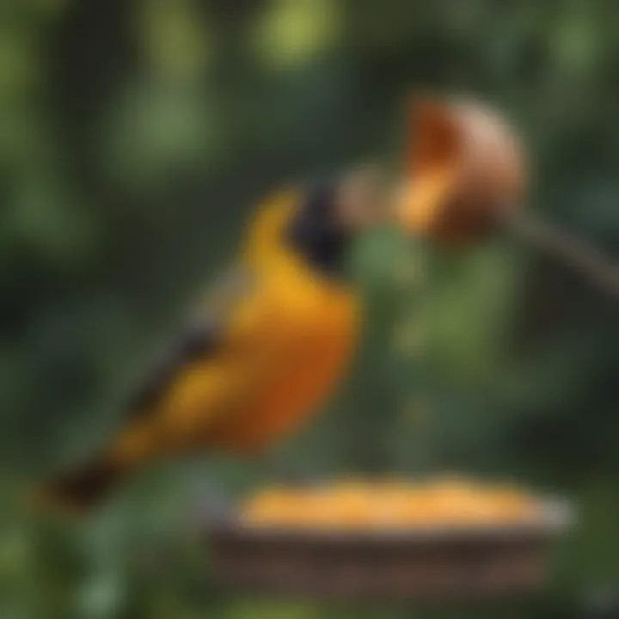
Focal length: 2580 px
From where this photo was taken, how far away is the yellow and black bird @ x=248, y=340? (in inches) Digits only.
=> 49.0
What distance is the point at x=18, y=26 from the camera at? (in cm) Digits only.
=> 130.3
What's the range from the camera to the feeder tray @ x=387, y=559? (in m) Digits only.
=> 1.238
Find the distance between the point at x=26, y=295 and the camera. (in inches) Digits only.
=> 51.3
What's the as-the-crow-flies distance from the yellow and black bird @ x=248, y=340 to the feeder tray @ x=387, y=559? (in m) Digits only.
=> 0.124
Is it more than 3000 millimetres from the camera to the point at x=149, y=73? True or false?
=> false
